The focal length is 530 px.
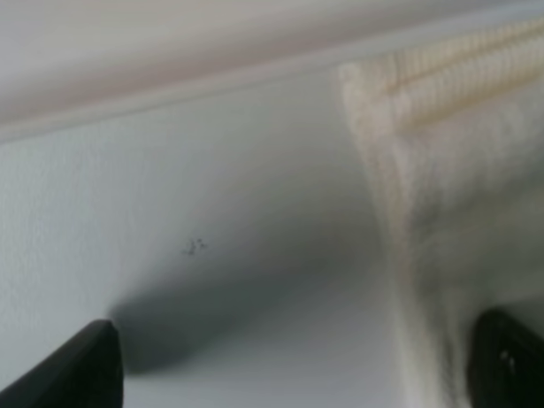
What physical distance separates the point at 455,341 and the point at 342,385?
2.7 centimetres

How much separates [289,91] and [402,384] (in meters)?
0.07

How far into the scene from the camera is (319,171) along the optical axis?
104mm

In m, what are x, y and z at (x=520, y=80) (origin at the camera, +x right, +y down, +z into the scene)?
(0.045, -0.022, 0.098)

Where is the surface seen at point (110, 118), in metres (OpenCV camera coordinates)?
(-0.029, -0.016, 0.098)

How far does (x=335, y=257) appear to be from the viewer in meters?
0.11

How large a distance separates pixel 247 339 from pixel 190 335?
13 millimetres

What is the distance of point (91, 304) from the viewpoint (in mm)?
114

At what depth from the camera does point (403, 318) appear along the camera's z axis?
11.8cm

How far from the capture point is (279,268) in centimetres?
11.2

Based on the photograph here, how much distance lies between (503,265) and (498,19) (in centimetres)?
5.0

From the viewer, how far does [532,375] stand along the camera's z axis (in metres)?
0.10

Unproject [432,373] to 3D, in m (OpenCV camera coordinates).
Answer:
(0.036, 0.039, 0.123)

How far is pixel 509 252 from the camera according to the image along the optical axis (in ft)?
0.37

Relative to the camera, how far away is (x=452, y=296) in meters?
0.12

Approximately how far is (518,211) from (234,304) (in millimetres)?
61

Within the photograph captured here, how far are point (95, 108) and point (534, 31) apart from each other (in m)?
0.08

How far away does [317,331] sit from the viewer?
0.12 metres
